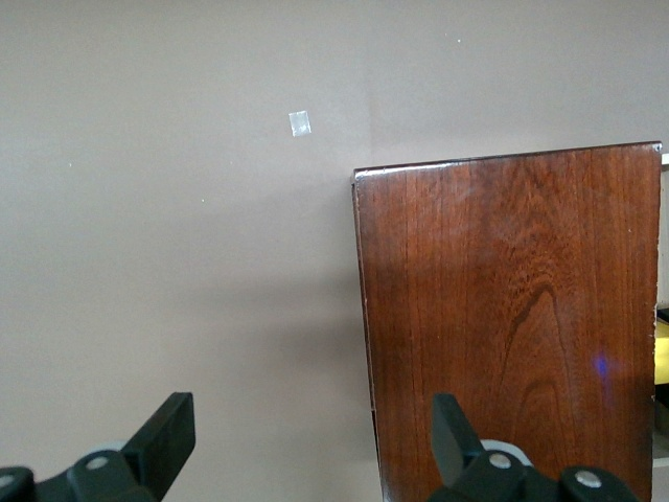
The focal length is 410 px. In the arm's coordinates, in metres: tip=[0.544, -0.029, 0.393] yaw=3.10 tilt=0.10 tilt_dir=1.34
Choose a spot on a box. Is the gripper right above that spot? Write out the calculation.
Box: pixel (511, 313)
Spot straight below the gripper: (335, 249)
Offset right in the image ≈ 0.158 m
Offset up in the image ≈ -0.024 m
Image right, in the arm's axes = (cos(yaw), sin(yaw)) = (cos(3.10), sin(3.10)) = (-0.999, 0.042)
Image up, in the arm's axes = (-sin(yaw), cos(yaw)) = (-0.042, -0.999)
Move = offset right × image right + offset up × image up = 0.158 × (-0.999, 0.042) + (-0.024) × (-0.042, -0.999) = (-0.157, 0.031) m
Goal = tip + move = (0.544, -0.029) + (-0.157, 0.031) = (0.387, 0.002) m
Distance to move = √((-0.157)² + 0.031²) = 0.160 m
Lined up (within 0.02 m)? 0.160 ≥ 0.02, so no
